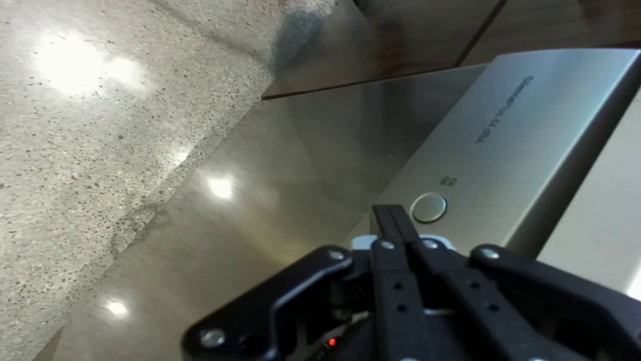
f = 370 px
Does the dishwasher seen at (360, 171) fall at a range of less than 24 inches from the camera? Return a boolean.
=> True
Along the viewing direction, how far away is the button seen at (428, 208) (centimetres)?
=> 22.1 centimetres
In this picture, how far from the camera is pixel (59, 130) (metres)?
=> 0.747 metres
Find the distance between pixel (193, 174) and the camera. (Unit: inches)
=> 33.2 inches
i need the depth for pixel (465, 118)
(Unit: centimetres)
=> 25.7 centimetres
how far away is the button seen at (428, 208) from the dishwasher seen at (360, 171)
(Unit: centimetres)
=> 11.6 centimetres
